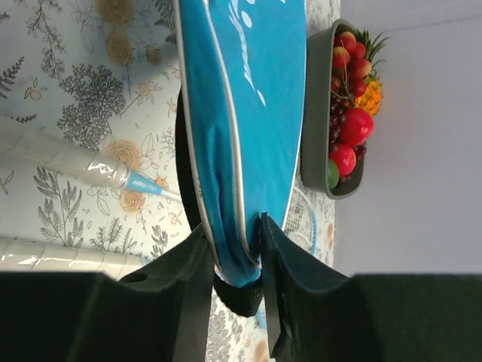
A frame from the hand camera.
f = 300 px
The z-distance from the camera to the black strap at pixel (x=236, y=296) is 13.8 cm.
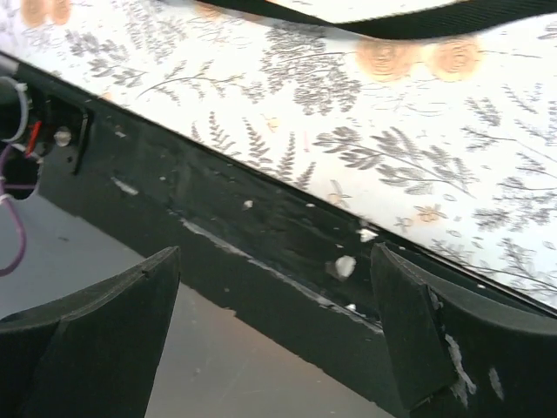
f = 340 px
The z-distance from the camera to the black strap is 20.3 cm.
